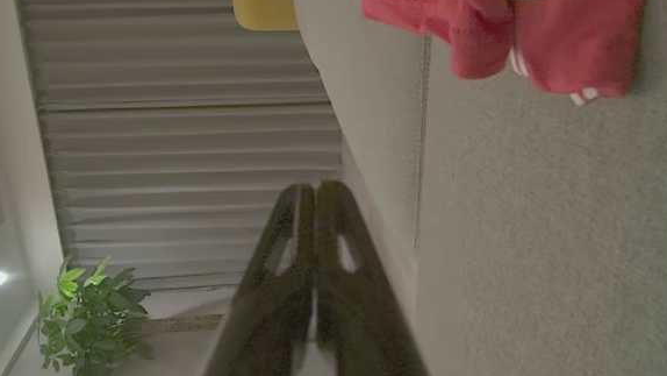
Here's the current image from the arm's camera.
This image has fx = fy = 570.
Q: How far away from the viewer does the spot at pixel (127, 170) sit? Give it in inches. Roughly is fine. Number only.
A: 157
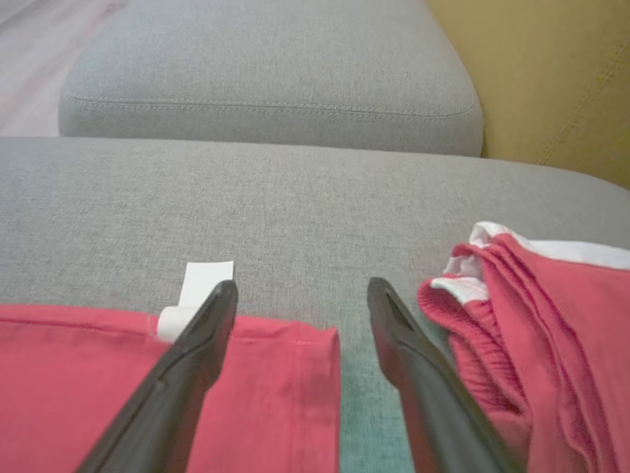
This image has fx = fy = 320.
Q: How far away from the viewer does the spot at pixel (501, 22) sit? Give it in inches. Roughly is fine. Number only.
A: 17
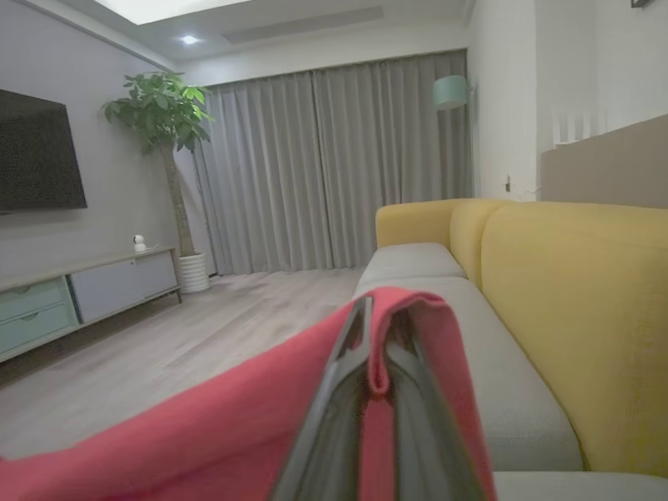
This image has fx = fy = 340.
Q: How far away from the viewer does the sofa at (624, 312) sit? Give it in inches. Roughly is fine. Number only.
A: 17
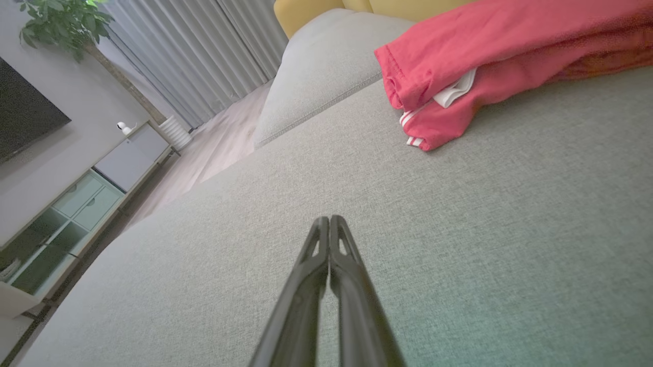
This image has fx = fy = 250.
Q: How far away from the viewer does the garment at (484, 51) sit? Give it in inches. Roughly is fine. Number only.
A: 7
